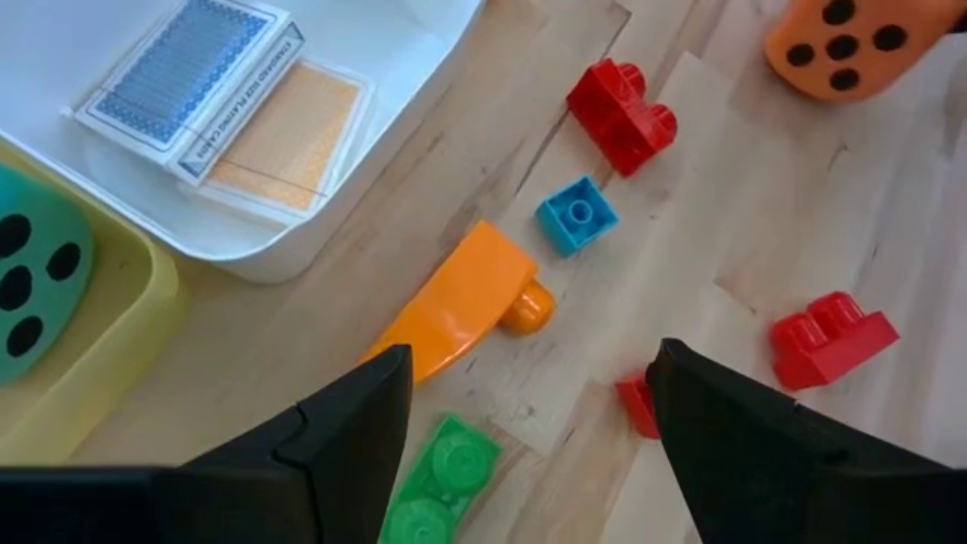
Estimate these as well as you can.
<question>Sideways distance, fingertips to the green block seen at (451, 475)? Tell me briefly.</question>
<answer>Probably 3 cm left.</answer>
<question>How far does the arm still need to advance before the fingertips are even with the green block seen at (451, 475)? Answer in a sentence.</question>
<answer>The green block seen at (451, 475) is 7 cm ahead.</answer>
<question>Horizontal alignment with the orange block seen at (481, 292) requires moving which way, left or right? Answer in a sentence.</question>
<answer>I'd say left.</answer>
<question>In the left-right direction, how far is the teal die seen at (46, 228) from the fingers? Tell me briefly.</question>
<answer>18 cm left or so.</answer>
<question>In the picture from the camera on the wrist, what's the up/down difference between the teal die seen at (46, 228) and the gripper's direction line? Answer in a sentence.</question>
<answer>Offset is 1 cm up.</answer>
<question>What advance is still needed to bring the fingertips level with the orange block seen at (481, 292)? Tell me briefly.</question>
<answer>About 12 cm along the axis.</answer>
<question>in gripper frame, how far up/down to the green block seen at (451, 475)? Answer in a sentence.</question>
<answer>The TCP, moving up or down in the tool frame to center on the green block seen at (451, 475), needs to go 10 cm down.</answer>
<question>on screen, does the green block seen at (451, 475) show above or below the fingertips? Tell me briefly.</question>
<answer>The green block seen at (451, 475) appears below the fingertips in the image.</answer>
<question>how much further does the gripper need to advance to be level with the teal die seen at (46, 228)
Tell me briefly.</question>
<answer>The teal die seen at (46, 228): 8 cm.</answer>
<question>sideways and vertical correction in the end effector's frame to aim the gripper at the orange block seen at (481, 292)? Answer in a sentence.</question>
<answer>Aligning the claw with the orange block seen at (481, 292) in the tool frame takes 1 cm left and 3 cm down.</answer>
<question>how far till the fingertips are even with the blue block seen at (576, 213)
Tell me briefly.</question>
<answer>Roughly 17 cm.</answer>
